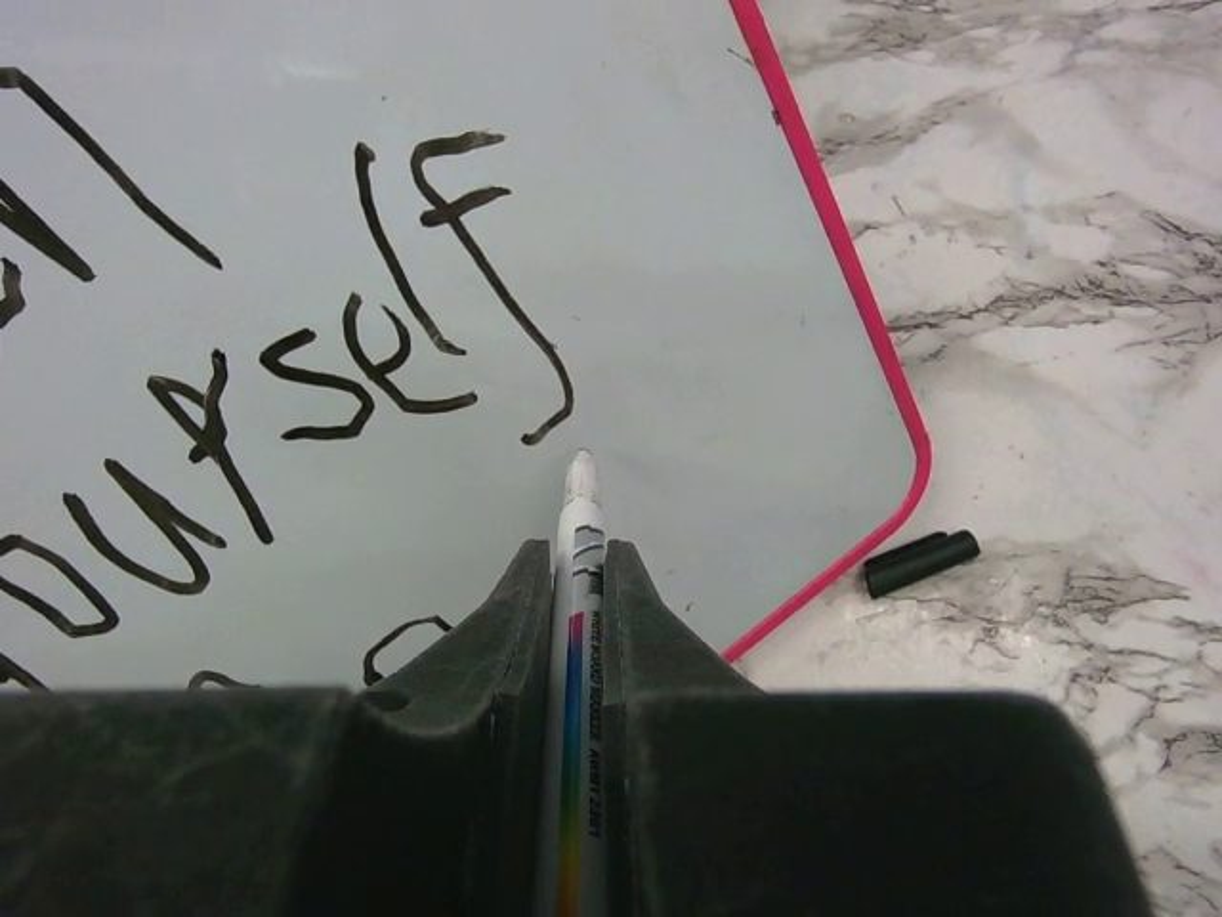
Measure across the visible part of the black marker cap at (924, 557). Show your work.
Actual span: about 4.1 cm
Edge pixels: (866, 581), (973, 537)
Apparent span = sqrt((973 - 866)^2 + (581 - 537)^2) = 116 px
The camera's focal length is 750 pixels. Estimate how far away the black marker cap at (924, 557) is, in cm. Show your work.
Distance from the camera = focal length * actual span / apparent span = 750 * 4.1 / 116 = 26.5 cm
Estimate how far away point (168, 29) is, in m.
0.140
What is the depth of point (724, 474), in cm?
22.1
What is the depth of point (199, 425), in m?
0.167
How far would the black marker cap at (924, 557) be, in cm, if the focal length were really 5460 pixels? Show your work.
Distance from the camera = focal length * actual span / apparent span = 5460 * 4.1 / 116 = 193.0 cm
